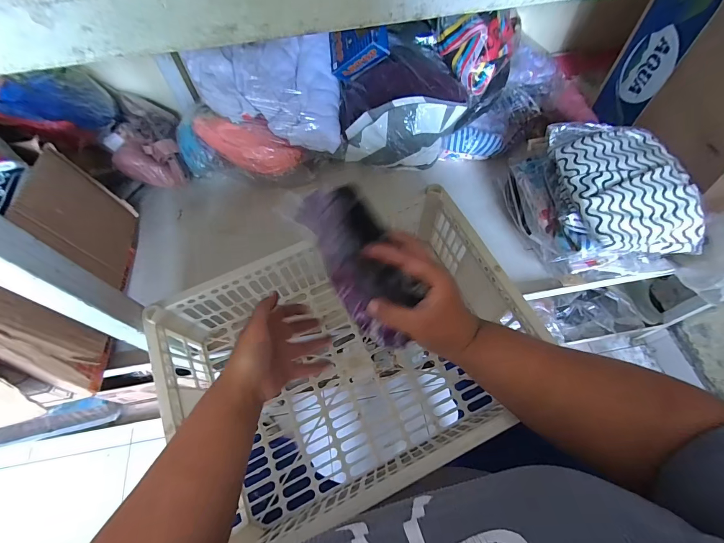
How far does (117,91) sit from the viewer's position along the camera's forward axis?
28.70 inches

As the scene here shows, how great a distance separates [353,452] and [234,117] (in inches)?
24.03

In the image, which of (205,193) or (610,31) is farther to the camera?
(610,31)

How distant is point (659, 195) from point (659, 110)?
0.239m

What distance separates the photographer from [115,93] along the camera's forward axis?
2.387 feet

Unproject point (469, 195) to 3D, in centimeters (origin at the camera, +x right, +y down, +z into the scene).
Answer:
(23.6, -16.6, 72.0)

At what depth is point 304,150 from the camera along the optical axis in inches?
27.13

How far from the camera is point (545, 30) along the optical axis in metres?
0.810

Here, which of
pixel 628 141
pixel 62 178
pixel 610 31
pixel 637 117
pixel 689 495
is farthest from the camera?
pixel 610 31

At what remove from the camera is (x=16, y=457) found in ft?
3.399

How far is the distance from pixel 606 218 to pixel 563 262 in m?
0.095

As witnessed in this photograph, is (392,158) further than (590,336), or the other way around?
(590,336)

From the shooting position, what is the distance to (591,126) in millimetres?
564

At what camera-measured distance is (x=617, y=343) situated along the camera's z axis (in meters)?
1.103

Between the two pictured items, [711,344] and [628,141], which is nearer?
[628,141]

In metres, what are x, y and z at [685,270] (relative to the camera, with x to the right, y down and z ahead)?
(0.526, -0.001, 0.535)

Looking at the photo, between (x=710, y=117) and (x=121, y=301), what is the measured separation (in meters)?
0.900

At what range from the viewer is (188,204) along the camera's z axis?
72.6 cm

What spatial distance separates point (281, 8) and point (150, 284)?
0.606 metres

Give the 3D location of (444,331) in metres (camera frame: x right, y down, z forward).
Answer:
(0.077, 0.056, 0.307)

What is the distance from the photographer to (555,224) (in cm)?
54.7

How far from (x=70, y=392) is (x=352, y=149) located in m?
0.614

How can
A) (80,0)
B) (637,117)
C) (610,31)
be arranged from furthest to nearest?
(610,31)
(637,117)
(80,0)
